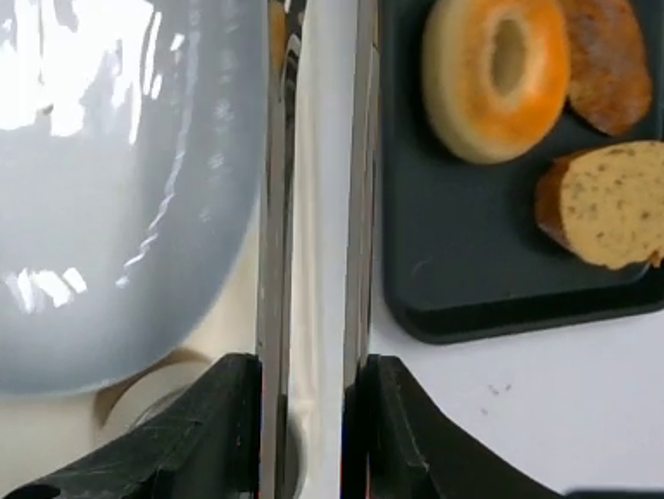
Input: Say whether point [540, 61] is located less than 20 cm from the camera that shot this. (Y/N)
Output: N.
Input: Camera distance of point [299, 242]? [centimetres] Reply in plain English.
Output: Along the camera's viewing axis, point [299, 242] is 34.4 cm out.
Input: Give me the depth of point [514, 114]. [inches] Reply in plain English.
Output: From the lens, point [514, 114] is about 13.8 in away.
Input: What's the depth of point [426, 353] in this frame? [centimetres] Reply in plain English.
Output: Point [426, 353] has a depth from the camera of 39.1 cm.
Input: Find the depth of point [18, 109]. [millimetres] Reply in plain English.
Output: From the lens, point [18, 109] is about 280 mm away.
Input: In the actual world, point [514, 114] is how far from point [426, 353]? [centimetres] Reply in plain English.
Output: Between point [514, 114] and point [426, 353], the distance is 14.1 cm.
